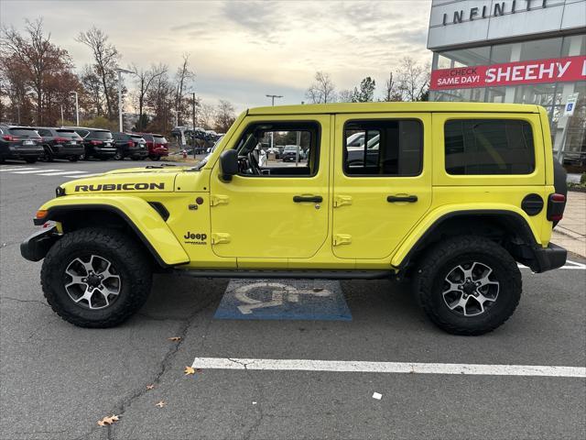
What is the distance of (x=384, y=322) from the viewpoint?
12.3 feet

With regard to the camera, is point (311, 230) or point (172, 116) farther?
point (172, 116)

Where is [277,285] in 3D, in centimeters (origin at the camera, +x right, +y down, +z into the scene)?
(-17, 75, 460)

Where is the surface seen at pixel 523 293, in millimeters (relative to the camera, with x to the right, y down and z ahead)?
(2617, 838, 4547)

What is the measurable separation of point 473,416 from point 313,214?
5.97ft

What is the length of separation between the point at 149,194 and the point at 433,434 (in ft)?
8.98

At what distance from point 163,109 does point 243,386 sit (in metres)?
60.9

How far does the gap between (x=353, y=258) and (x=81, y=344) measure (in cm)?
235

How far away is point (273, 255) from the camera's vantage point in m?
3.46

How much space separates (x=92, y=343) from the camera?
10.7 ft

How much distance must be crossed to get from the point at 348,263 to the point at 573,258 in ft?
15.2

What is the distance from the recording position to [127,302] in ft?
11.4

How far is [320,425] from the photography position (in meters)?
2.38

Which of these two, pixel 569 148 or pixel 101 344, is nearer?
pixel 101 344

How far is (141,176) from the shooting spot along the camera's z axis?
3580 mm

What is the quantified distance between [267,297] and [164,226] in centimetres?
142

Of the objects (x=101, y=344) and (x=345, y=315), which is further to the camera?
(x=345, y=315)

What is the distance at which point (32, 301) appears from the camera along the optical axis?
4035 millimetres

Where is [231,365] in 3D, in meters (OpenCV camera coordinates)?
(-0.46, 1.08, 2.99)

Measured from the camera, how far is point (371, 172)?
11.5 feet

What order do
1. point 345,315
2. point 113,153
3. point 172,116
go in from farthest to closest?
point 172,116 → point 113,153 → point 345,315

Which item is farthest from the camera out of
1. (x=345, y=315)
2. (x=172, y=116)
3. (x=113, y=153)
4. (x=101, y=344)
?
(x=172, y=116)

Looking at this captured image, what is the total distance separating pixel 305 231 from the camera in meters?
3.41
